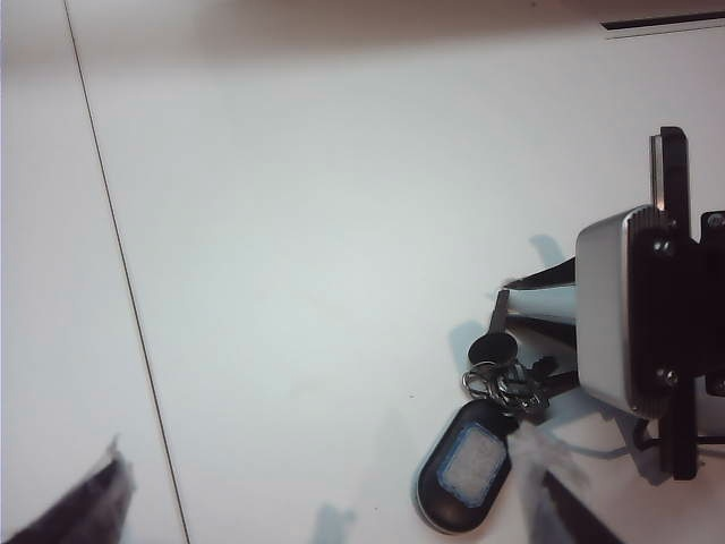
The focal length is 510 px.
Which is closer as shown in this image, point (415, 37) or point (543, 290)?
point (543, 290)

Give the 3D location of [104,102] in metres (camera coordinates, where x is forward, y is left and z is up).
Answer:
(0.372, 0.192, 0.123)

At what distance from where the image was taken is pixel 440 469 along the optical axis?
23.9cm

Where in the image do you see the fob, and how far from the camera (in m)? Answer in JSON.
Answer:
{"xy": [469, 469], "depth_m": 0.241}

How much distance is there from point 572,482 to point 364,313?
140 millimetres

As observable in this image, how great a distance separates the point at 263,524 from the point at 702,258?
8.32 inches

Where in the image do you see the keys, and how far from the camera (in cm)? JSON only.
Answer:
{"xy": [501, 379], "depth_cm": 28.3}

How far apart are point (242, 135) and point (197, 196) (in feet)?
0.223

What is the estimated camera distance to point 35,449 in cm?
23.3

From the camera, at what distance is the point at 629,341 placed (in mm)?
174

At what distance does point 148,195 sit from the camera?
12.92 inches

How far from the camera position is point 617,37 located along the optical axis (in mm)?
555

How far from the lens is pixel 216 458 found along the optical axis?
9.56 inches

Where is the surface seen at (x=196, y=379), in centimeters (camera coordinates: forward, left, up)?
(26.4, 9.0, -5.4)

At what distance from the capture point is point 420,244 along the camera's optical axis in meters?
0.341

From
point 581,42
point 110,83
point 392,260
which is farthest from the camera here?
point 581,42

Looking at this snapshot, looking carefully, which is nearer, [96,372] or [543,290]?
[96,372]

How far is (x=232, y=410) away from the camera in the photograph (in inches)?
10.12

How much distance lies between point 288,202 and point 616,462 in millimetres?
247
